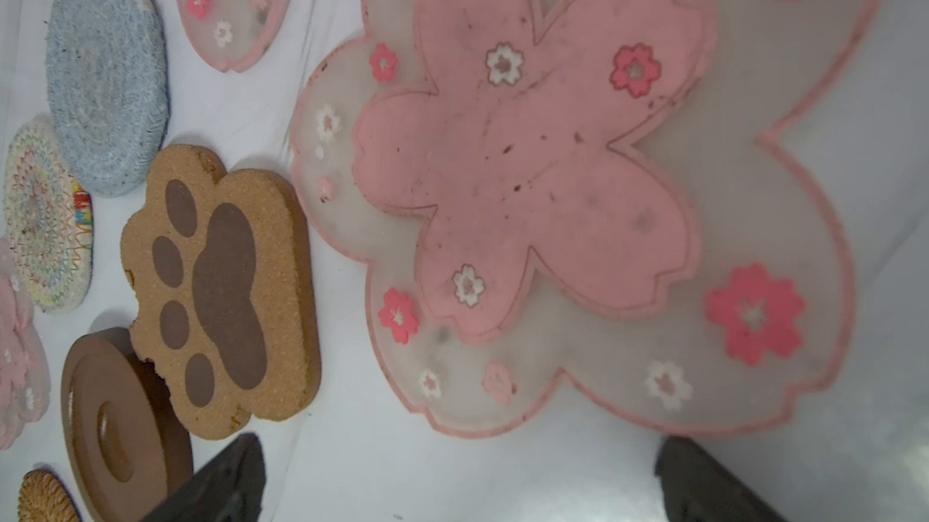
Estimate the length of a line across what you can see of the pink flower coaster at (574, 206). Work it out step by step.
Real size ≈ 14.1 cm
Opposite edges: (295, 162), (796, 162)
Size in pixels = 796 − 295 = 501 px
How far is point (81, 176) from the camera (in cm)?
20.8
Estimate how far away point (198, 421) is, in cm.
17.7
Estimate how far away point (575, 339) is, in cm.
10.3
